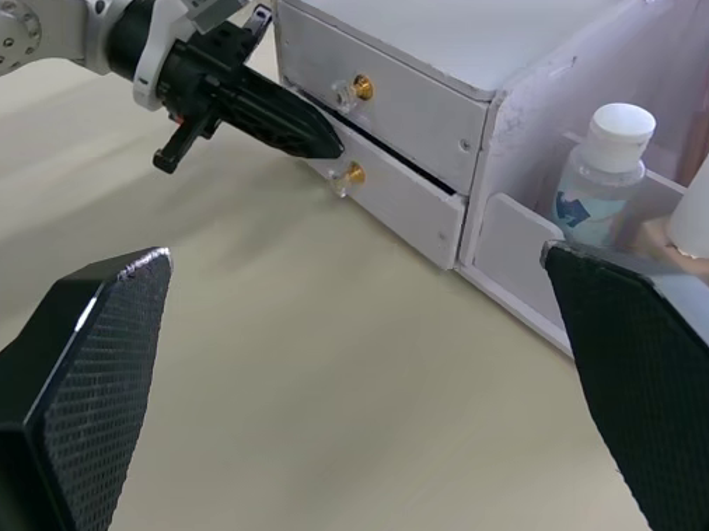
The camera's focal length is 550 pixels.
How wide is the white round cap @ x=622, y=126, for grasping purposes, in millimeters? I'd say 24 mm.
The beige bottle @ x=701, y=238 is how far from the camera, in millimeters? It's about 211 mm away.
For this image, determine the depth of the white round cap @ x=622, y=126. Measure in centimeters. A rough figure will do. It's 22 cm away.
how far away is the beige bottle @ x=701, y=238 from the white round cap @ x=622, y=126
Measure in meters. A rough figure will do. Straight line: 0.05 m.
